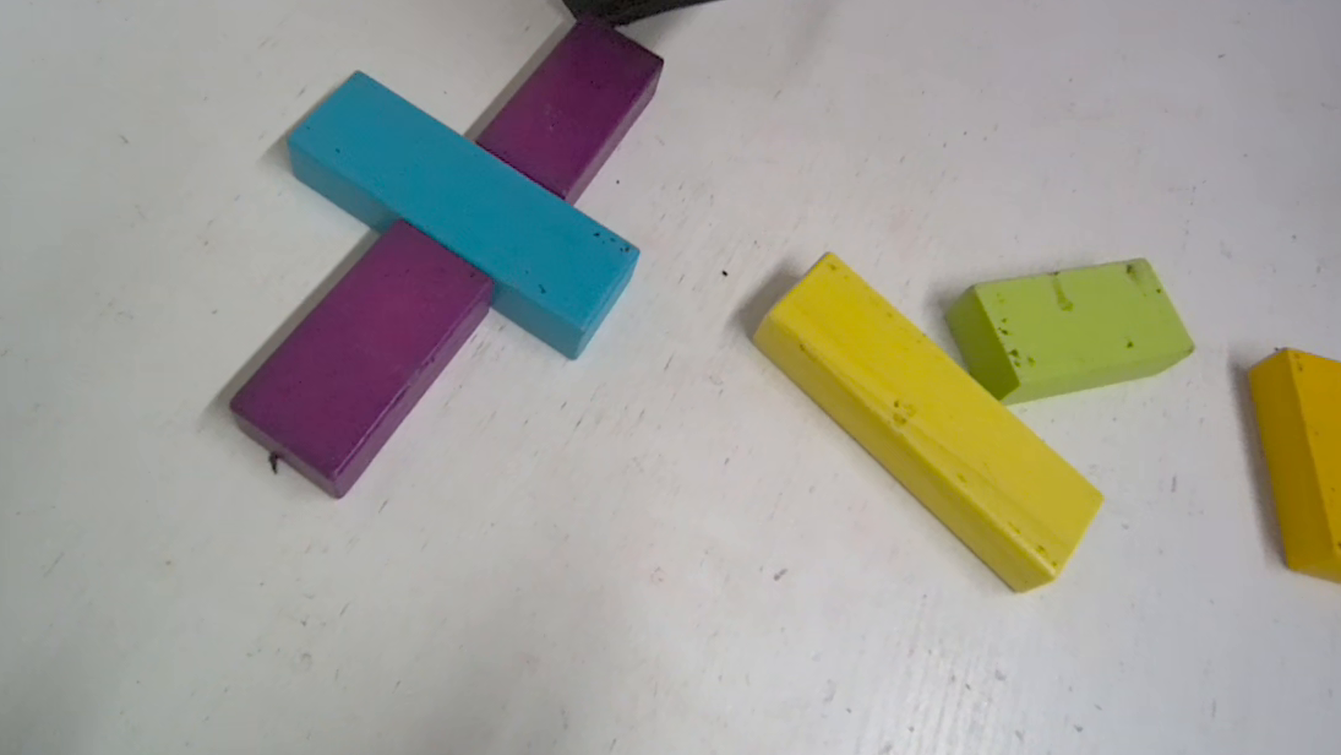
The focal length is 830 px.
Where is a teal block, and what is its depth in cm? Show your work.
Location: (385, 159)
Edges: (311, 113), (610, 307)
Size in pixels = sqrt((610 - 311)^2 + (307 - 113)^2) = 356 px
Physical size ≈ 9.1 cm
Distance from the camera = focal length * physical size / size in pixels = 830 * 9.1 / 356 = 21.2 cm
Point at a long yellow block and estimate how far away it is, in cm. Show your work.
Location: (883, 379)
Edges: (889, 470), (973, 379)
Size in pixels = sqrt((973 - 889)^2 + (470 - 379)^2) = 124 px
Physical size ≈ 3.1 cm
Distance from the camera = focal length * physical size / size in pixels = 830 * 3.1 / 124 = 20.8 cm
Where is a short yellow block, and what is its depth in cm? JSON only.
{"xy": [1340, 492], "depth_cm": 21.8}
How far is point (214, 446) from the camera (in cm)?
18.7
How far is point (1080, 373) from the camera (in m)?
0.22
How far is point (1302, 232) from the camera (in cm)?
27.9
